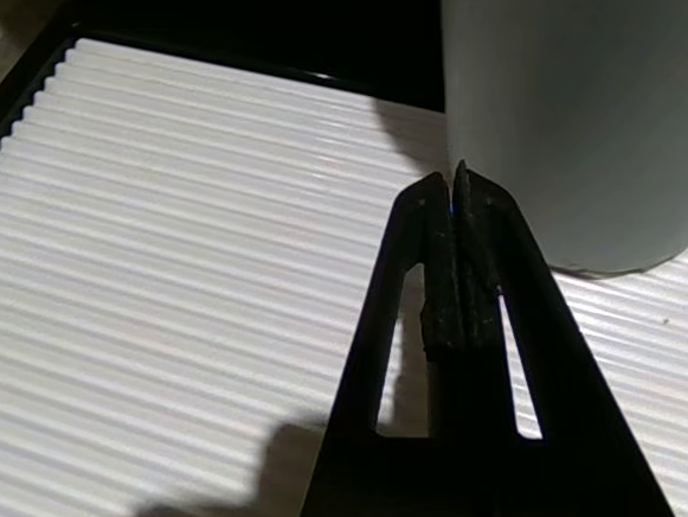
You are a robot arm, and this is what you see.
1. Find which of the surface at (146, 82) and the grey cup at (648, 17) lies farther from the camera.
the surface at (146, 82)
2. By how much does the camera's distance to the surface at (362, 128) exceed its distance to the surface at (686, 291)? No need to be exact. Write numbers in words.
three centimetres
3. How much distance separates the camera from the surface at (285, 441)? No need to be exact. Write numbers in words.
fourteen centimetres
4. Please tell me the depth of the surface at (146, 257) as seen from the camera. No need to be exact. Write numbers in words.
sixteen centimetres
5. I'd like the distance from the camera to the surface at (206, 210). No need to be exact. Write numbers in words.
seventeen centimetres
6. How far is the surface at (146, 82) to the grey cup at (648, 17)? No need to be exact. Write numbers in words.
thirteen centimetres
7. What is the depth value of the surface at (184, 408)? No need to be exact. Write numbers in words.
fifteen centimetres
8. Tell me the distance between the surface at (285, 441) and the surface at (362, 128). No need to be exact. Write numbers in words.
seven centimetres
